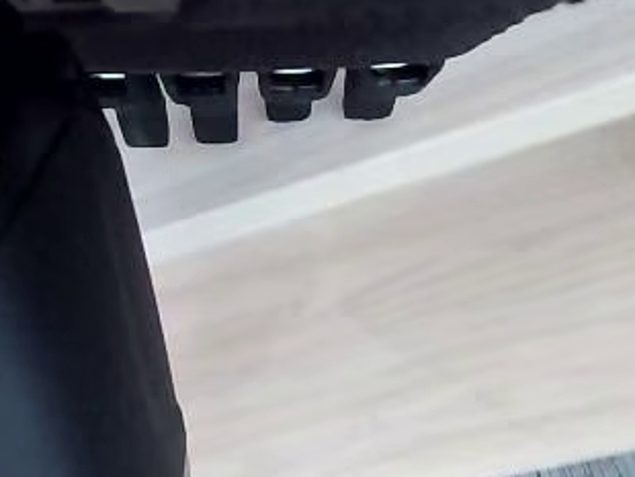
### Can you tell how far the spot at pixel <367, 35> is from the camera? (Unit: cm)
6.9 cm

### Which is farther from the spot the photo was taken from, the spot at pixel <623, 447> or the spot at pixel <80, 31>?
the spot at pixel <623, 447>

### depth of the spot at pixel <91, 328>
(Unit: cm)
6.1 cm

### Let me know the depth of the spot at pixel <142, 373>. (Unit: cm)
7.3 cm

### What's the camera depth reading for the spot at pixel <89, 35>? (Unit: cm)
6.3 cm

